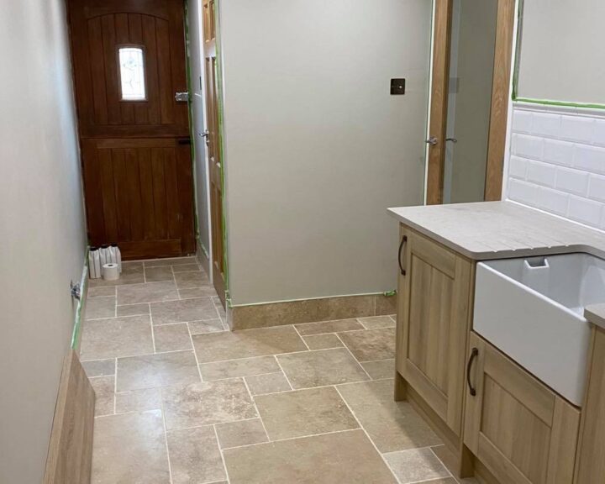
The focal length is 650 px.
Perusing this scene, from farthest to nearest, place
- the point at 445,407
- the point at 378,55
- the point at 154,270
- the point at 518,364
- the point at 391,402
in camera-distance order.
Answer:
the point at 154,270, the point at 378,55, the point at 391,402, the point at 445,407, the point at 518,364

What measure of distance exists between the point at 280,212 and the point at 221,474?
1669mm

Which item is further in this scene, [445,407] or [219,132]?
[219,132]

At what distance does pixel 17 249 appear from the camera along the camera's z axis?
1.87 meters

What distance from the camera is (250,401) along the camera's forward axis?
3.08m

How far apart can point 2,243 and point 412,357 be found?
1.79 m

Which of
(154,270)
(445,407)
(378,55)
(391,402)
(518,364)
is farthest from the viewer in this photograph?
(154,270)

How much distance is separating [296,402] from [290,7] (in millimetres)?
2089

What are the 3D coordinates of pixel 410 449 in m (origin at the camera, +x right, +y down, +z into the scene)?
(0.45, 0.86, 2.69)

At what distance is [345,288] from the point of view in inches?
159

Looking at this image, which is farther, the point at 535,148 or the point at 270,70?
the point at 270,70

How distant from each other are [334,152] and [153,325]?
1532 mm

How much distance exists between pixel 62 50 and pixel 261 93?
61.6 inches

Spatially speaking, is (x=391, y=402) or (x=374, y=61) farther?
(x=374, y=61)

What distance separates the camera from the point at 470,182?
4.34 metres

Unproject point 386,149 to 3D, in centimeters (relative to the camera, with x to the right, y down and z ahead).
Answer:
(50, -55, 386)

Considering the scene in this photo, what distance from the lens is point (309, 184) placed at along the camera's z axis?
3797 mm

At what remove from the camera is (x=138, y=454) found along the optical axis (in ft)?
8.70

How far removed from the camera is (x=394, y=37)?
3717mm

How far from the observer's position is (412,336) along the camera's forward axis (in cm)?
283

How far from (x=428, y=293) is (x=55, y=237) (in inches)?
64.7

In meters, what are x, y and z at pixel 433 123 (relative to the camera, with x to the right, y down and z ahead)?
(0.76, -0.69, 3.80)

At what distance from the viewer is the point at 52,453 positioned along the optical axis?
2002mm
